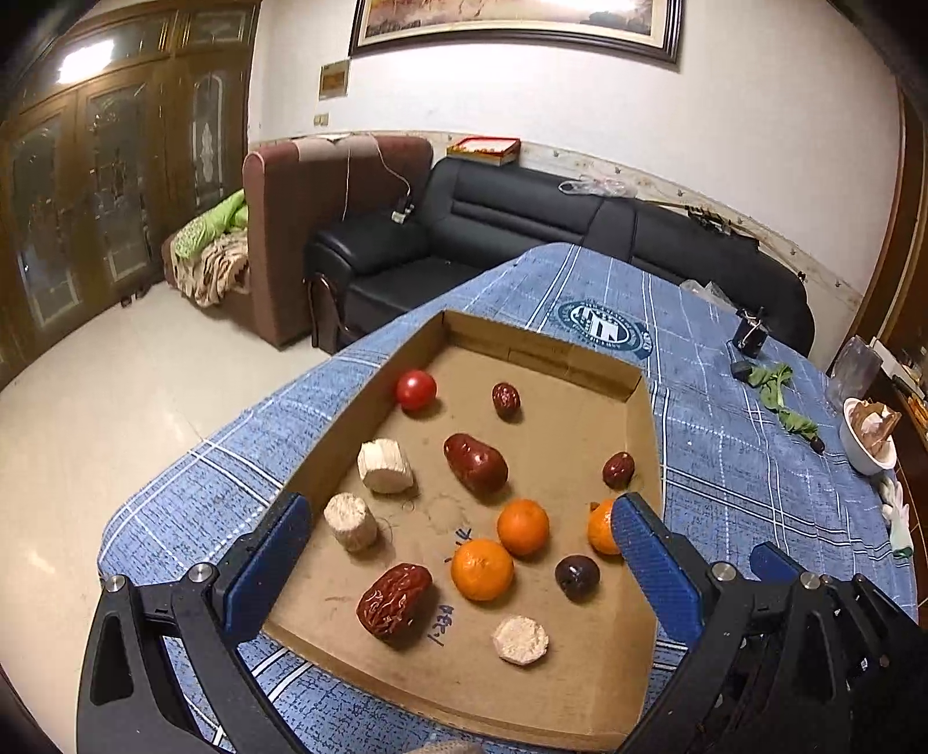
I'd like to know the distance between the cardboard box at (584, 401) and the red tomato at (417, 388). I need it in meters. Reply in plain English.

The real-world distance between the cardboard box at (584, 401) and the red tomato at (417, 388) is approximately 0.156 m.

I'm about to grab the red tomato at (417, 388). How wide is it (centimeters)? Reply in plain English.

The width across the red tomato at (417, 388) works out to 3.1 cm.

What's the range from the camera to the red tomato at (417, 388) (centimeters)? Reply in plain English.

Along the camera's viewing axis, the red tomato at (417, 388) is 26.4 cm out.

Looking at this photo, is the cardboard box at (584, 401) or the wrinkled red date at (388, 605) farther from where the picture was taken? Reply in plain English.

Checking the cardboard box at (584, 401) against the wrinkled red date at (388, 605), the farther from the camera turns out to be the cardboard box.

